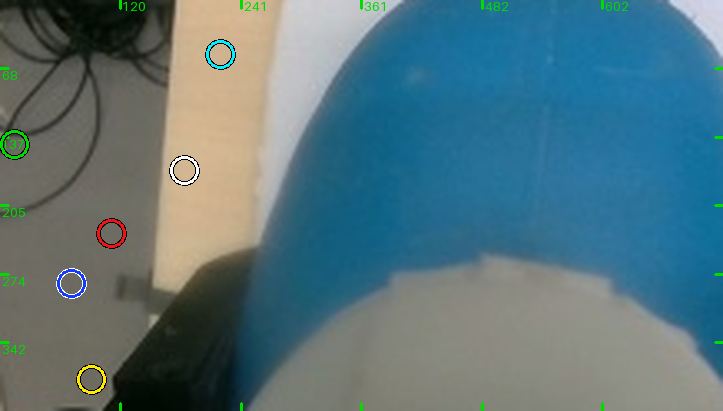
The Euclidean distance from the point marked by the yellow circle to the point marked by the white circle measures 3.1 ft.
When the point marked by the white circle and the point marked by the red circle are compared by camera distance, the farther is the point marked by the red circle.
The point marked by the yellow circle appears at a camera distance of 4.4 ft.
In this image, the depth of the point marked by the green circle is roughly 4.5 ft.
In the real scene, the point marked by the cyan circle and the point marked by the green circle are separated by 3.2 ft, point to point.
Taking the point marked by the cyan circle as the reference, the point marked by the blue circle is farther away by 2.6 ft.
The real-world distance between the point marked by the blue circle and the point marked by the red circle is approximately 0.4 ft.
